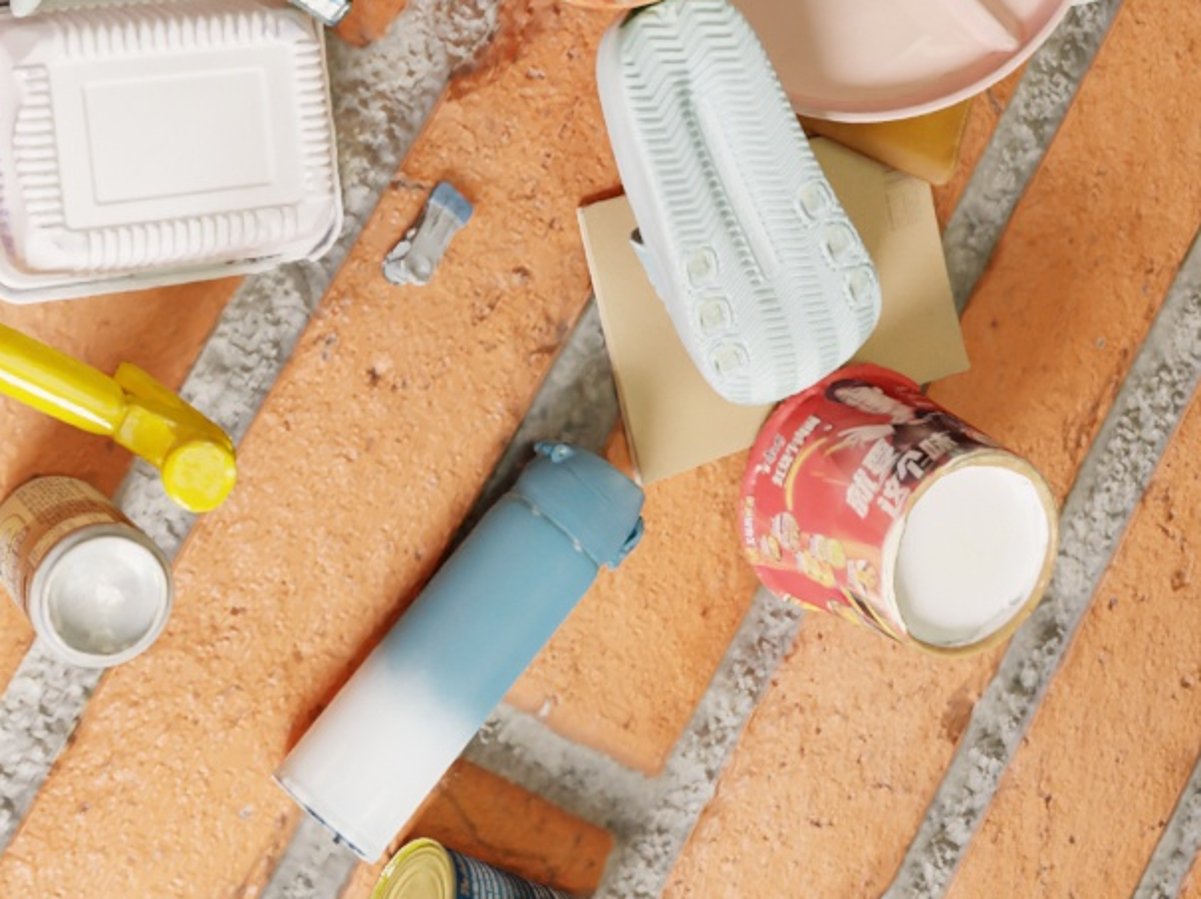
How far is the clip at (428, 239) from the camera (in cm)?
87.7
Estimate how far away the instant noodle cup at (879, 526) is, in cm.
93.3
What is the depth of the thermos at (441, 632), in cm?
87.3
